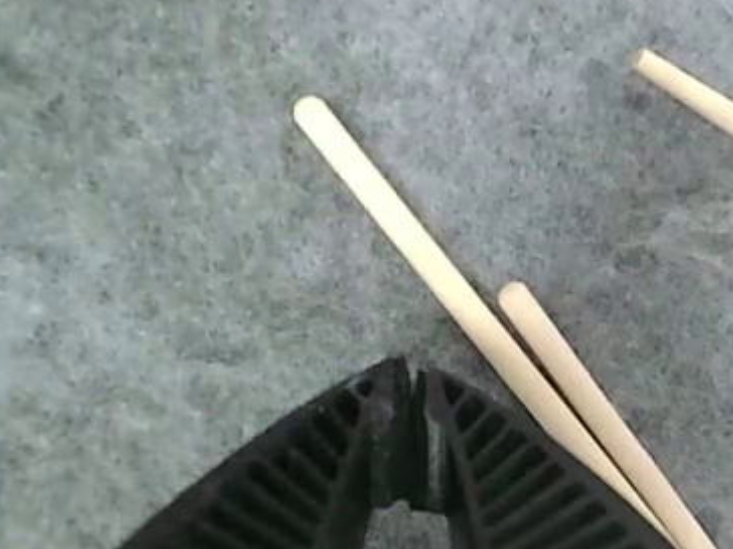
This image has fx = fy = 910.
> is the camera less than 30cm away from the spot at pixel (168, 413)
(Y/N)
Y
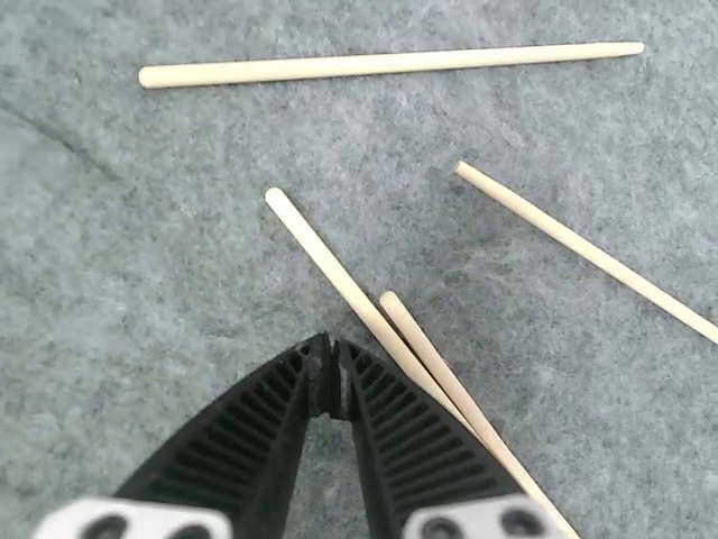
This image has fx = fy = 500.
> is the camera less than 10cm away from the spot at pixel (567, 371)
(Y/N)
N
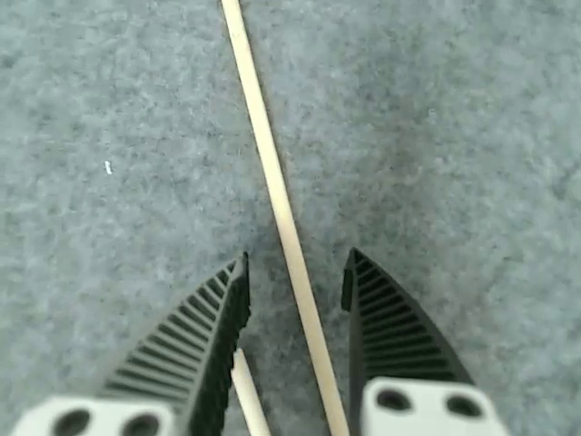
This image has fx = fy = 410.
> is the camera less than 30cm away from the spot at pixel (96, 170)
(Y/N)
Y
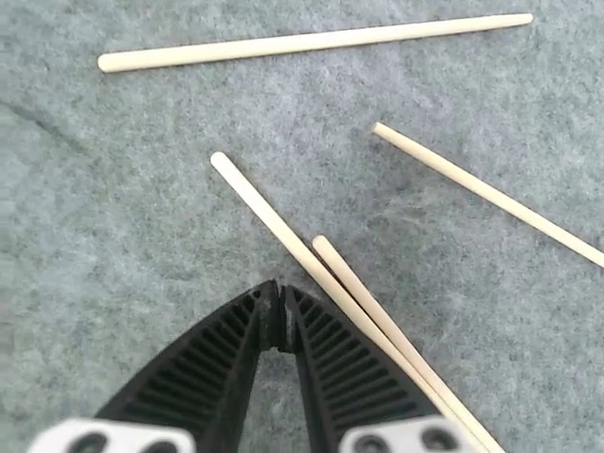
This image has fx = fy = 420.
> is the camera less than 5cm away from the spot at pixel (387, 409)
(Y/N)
N
